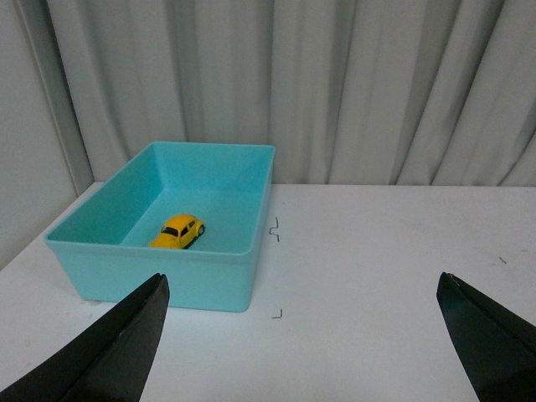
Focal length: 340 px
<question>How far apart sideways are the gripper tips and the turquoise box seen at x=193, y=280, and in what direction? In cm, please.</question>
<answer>Left by 9.2cm</answer>
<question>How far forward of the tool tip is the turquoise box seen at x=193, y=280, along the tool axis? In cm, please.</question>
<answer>20.4cm</answer>
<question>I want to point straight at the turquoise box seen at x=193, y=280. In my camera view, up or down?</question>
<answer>Down</answer>
